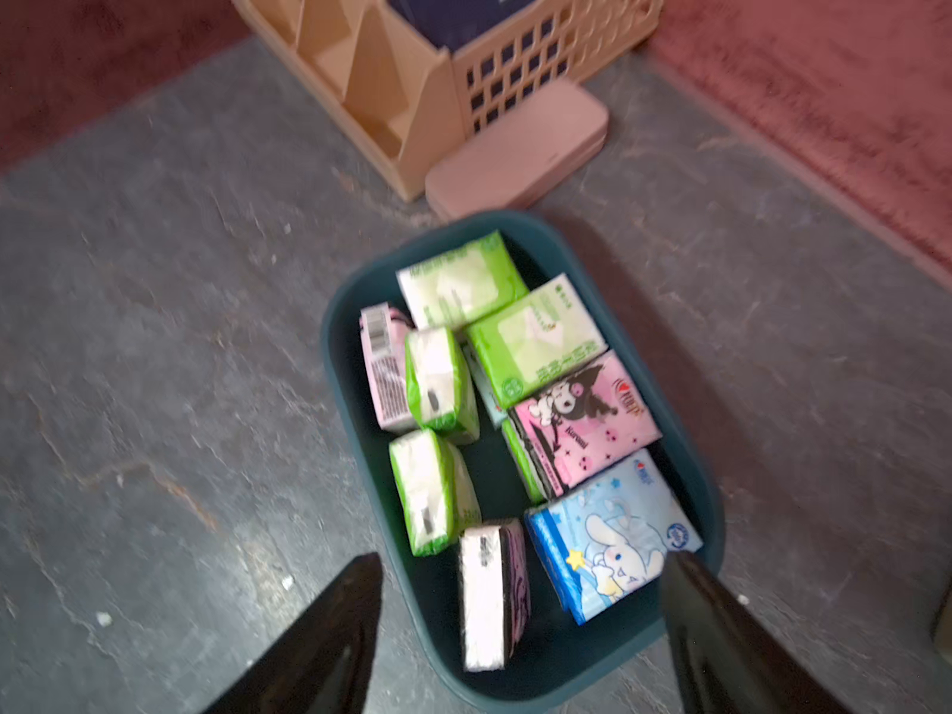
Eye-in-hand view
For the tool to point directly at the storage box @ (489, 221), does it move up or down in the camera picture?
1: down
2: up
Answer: 2
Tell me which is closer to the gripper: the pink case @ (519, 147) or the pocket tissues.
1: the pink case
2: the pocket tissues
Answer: 2
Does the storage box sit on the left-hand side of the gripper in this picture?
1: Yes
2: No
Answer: 1
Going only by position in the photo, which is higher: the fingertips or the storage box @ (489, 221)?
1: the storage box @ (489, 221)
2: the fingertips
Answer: 1
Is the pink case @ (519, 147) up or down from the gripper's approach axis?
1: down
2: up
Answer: 2
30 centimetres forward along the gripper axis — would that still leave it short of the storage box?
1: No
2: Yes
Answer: 1
